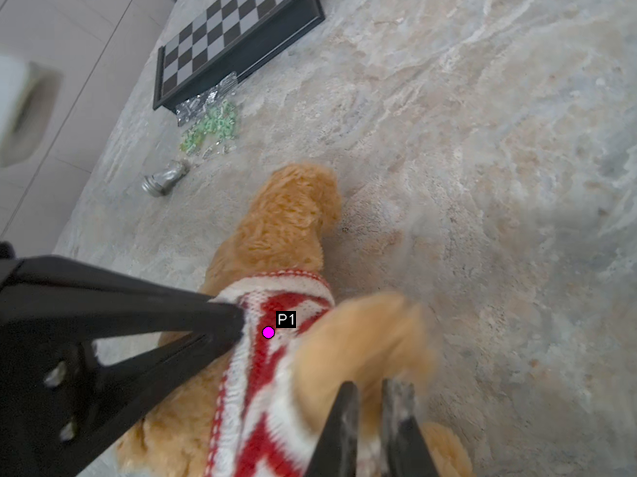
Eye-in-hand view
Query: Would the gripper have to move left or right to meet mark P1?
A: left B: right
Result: A
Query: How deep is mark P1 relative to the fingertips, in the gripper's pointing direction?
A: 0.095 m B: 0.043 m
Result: B
